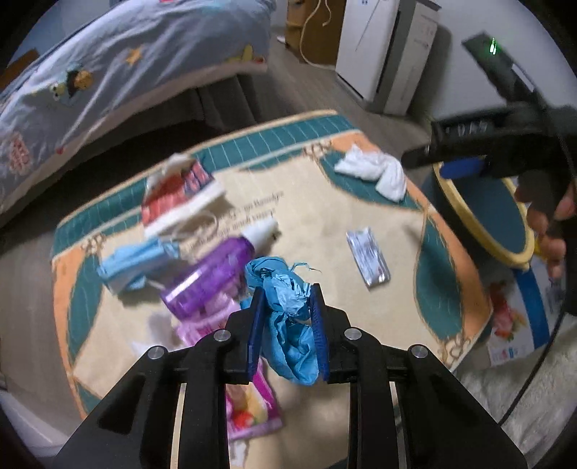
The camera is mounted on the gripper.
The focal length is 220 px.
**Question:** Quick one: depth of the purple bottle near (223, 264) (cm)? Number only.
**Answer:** 17.5

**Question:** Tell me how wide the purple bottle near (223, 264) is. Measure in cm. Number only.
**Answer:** 3.1

